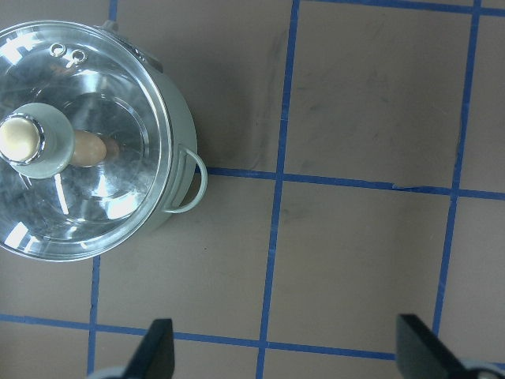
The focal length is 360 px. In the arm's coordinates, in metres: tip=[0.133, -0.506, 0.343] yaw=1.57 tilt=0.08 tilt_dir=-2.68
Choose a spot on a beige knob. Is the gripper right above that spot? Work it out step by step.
Beige knob: at (20, 138)
Going straight down, the gripper lands at: (272, 225)
Gap right in the picture ≈ -0.211 m
Gap up in the picture ≈ 0.102 m
Picture right, in the arm's axes = (cos(yaw), sin(yaw)) = (cos(1.57), sin(1.57)) = (0.001, 1.000)
Picture up, in the arm's axes = (-sin(yaw), cos(yaw)) = (-1.000, 0.001)
Move = gap right * picture right + gap up * picture up = -0.211 * (0.001, 1.000) + 0.102 * (-1.000, 0.001) = (-0.102, -0.211) m
New position = tip + move = (0.133, -0.506) + (-0.102, -0.211) = (0.031, -0.717) m
Distance to move = sqrt((-0.102)^2 + (-0.211)^2) = 0.234 m
Lined up (within 0.02 m)? 0.234 >= 0.02, so no
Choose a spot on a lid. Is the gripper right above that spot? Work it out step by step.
Lid: at (69, 71)
Going straight down, the gripper lands at: (272, 225)
Gap right in the picture ≈ -0.229 m
Gap up in the picture ≈ 0.191 m
Picture right, in the arm's axes = (cos(yaw), sin(yaw)) = (cos(1.57), sin(1.57)) = (0.001, 1.000)
Picture up, in the arm's axes = (-sin(yaw), cos(yaw)) = (-1.000, 0.001)
Move = gap right * picture right + gap up * picture up = -0.229 * (0.001, 1.000) + 0.191 * (-1.000, 0.001) = (-0.191, -0.229) m
New position = tip + move = (0.133, -0.506) + (-0.191, -0.229) = (-0.058, -0.735) m
Distance to move = sqrt((-0.191)^2 + (-0.229)^2) = 0.298 m
Lined up (within 0.02 m)? 0.298 >= 0.02, so no
